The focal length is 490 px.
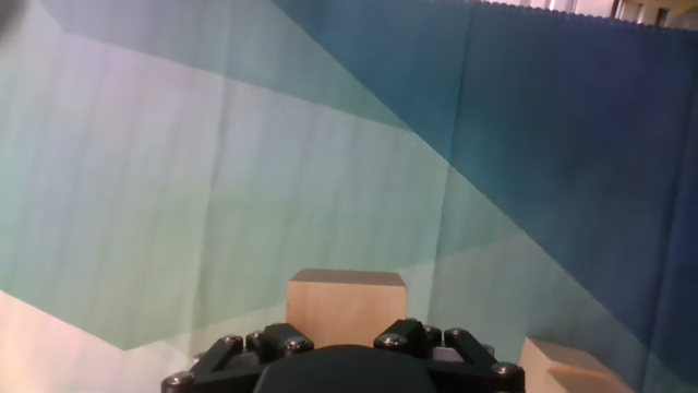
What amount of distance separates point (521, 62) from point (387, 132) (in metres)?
0.14

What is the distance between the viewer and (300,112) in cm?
45.2

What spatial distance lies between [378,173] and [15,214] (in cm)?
34.1

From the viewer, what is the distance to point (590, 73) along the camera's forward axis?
0.44 meters

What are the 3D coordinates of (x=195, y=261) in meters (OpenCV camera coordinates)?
(-0.146, 0.065, 0.460)

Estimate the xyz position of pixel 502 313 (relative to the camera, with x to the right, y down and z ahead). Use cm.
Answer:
(13.8, 11.2, 45.6)

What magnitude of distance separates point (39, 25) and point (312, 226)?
31.1 centimetres

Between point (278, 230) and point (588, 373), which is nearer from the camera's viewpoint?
point (588, 373)

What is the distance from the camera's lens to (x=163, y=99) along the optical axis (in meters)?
0.45

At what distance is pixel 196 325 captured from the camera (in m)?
0.46

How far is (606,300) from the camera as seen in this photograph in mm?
453

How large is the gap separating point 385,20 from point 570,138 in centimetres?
19.8

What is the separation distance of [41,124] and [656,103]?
56.0 centimetres

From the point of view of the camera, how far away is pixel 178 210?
1.504 ft

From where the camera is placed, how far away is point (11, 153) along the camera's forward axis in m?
0.46

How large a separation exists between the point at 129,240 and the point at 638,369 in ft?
1.59

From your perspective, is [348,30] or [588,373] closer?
[588,373]

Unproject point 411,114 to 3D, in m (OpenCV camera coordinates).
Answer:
(0.054, -0.071, 0.449)

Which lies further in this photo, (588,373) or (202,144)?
(202,144)

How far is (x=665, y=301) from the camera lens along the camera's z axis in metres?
0.45

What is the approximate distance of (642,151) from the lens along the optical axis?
44.6cm
